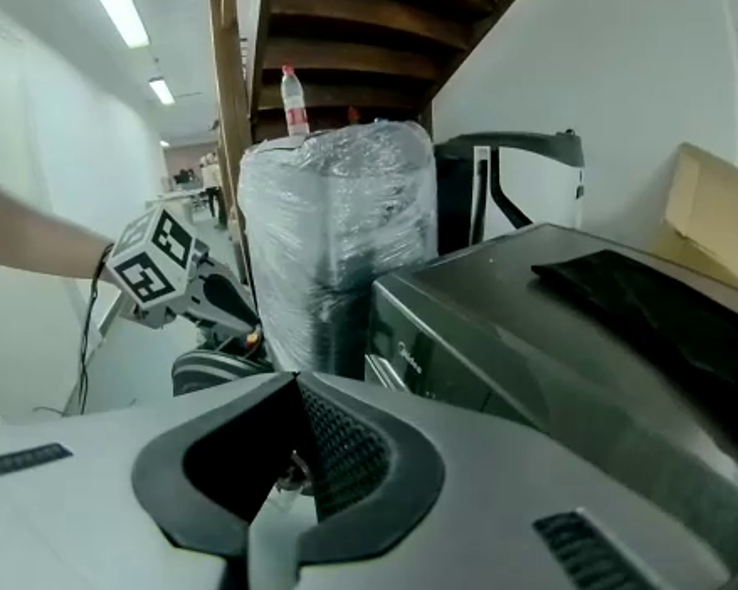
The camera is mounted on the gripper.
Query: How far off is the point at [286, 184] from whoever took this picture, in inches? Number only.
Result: 22.7
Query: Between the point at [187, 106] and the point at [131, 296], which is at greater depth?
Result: point at [187, 106]
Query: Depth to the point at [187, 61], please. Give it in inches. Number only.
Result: 66.6
